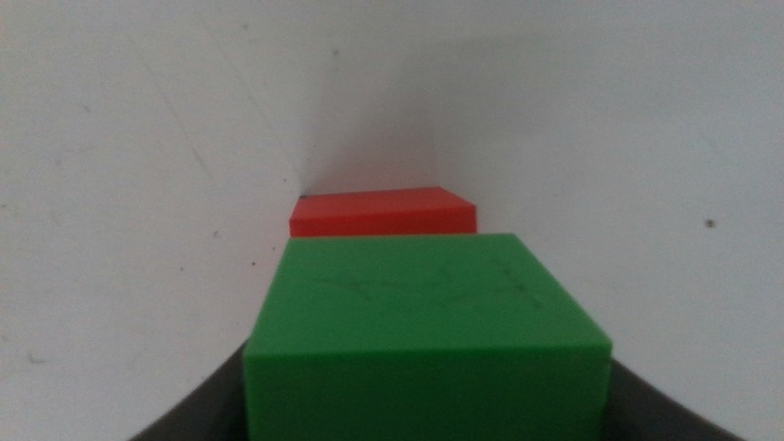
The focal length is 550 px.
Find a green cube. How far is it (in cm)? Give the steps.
Location: (425, 342)
Edges: (250, 337), (606, 337)
Apparent size = 606 - 250 = 356 px
Physical size ≈ 6.1 cm
Distance = focal length · physical size / apparent size = 550 · 6.1 / 356 = 9.4 cm
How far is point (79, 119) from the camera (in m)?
0.181
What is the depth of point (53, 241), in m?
0.186
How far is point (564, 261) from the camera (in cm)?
20.3
